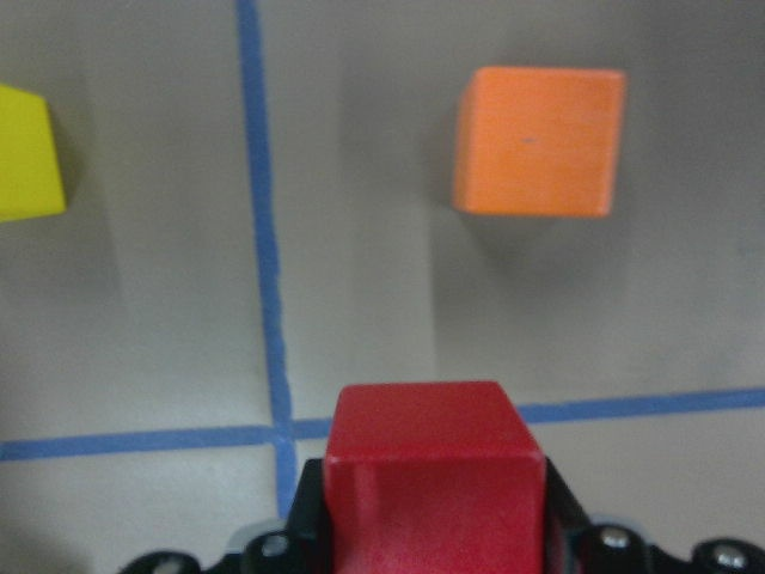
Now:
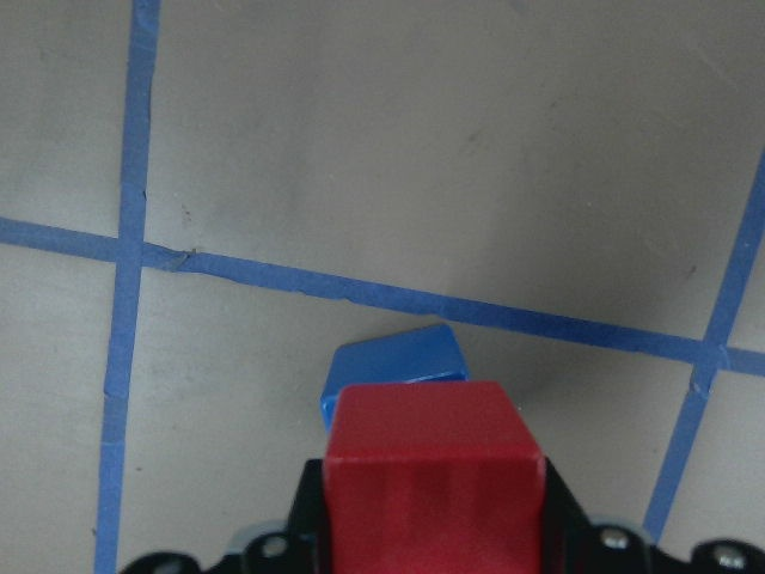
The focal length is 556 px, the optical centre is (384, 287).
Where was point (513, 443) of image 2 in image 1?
moved
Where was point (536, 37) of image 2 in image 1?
out of view
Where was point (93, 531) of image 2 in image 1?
out of view
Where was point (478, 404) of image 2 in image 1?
moved
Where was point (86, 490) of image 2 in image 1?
out of view
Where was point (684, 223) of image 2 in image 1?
out of view
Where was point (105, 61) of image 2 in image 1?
out of view
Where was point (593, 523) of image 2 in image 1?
on the gripper
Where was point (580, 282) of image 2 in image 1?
out of view
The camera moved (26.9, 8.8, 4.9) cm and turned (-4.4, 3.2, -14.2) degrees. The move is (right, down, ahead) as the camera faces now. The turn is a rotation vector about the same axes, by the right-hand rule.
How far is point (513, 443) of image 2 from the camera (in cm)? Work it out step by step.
Match in image 1: it moved, so can't triangulate
Depth ≈ 13.7 cm
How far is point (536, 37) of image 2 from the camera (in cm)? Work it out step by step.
Match in image 1: out of view, so can't triangulate
Depth ≈ 19.9 cm
